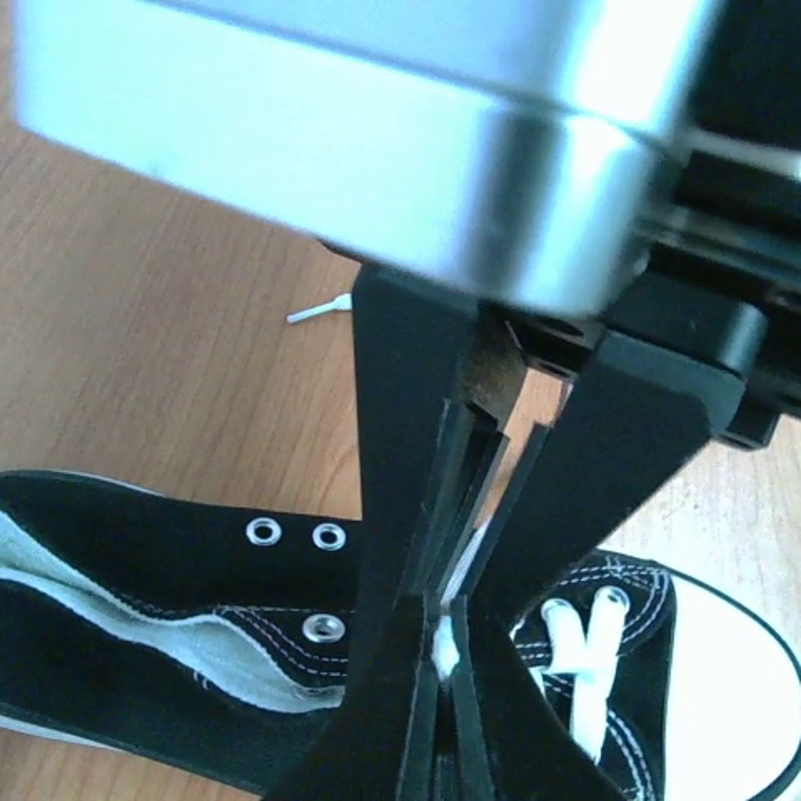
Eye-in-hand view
If this photo were flipped top-to-bottom, would the metal eyelet at (264, 529) appear to the right or left of the shoe at (104, 613)?
right

Would shifting the metal eyelet at (264, 529) a little to the right in the picture bring it closer to the shoe at (104, 613) there?
no

